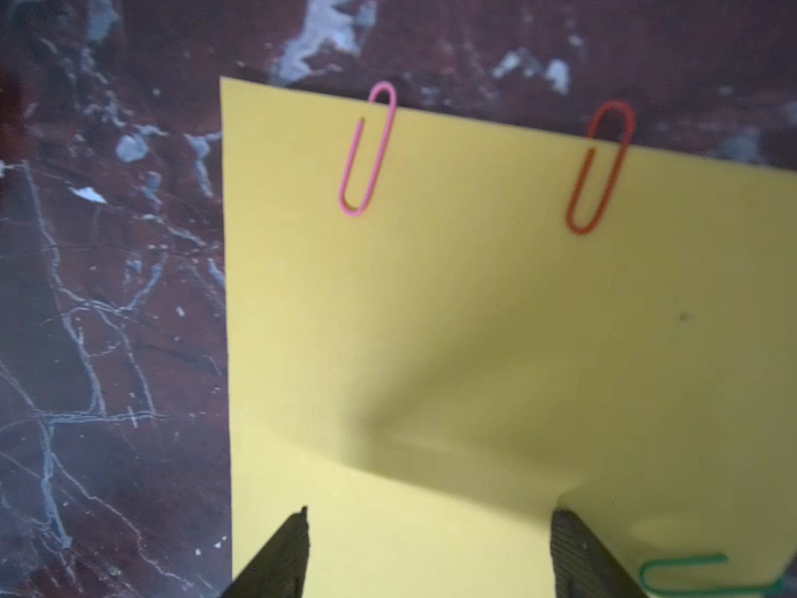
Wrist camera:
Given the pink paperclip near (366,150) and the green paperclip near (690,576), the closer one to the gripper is the green paperclip.
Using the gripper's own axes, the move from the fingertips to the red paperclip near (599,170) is 1.3 inches right, 3.2 inches up and 0.6 inches forward.
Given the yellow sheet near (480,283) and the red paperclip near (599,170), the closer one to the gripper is the yellow sheet.
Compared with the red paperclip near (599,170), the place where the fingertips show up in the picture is lower.
